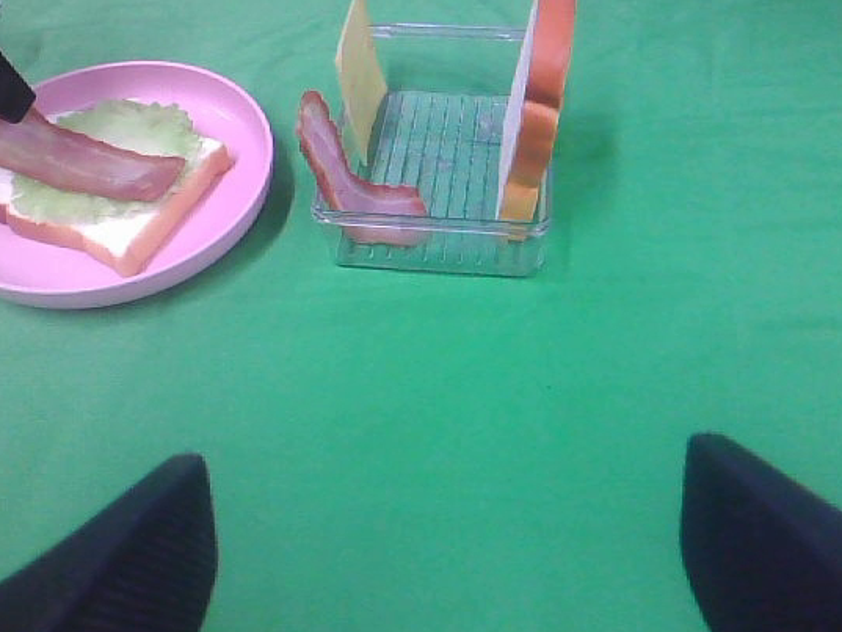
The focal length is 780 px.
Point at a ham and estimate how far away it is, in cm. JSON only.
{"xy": [36, 149], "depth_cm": 46.4}
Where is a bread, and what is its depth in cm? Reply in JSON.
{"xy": [124, 240], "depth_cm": 44.9}
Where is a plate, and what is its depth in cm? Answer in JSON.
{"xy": [25, 272], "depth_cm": 45.5}
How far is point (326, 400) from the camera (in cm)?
40.7
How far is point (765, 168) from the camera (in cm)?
51.6
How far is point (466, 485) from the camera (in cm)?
37.6
